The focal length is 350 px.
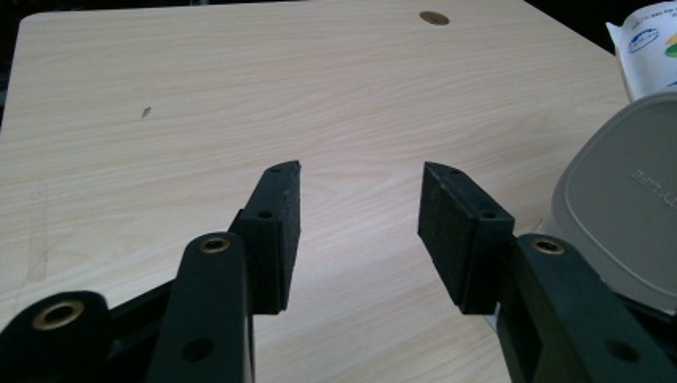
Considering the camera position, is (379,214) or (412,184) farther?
(412,184)

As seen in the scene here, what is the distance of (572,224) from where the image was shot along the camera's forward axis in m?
0.172

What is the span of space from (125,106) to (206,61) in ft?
0.348

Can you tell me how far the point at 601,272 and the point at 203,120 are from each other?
322 millimetres

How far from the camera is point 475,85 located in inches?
17.35

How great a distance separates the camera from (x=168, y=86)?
0.353 metres

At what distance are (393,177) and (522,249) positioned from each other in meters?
0.247

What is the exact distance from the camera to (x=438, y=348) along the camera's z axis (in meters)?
0.225

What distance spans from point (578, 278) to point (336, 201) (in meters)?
0.231

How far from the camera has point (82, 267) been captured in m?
0.225

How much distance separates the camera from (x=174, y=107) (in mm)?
335

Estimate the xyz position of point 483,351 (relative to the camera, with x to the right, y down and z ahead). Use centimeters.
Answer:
(9.5, 10.6, 22.7)

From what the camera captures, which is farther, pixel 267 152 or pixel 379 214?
pixel 267 152

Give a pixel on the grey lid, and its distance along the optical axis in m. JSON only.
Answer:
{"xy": [623, 216], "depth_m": 0.150}

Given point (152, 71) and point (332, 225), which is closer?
point (332, 225)

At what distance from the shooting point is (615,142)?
0.144 meters

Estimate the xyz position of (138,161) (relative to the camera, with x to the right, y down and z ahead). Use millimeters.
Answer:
(-167, -25, 286)

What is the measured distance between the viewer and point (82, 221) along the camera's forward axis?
24.6 cm
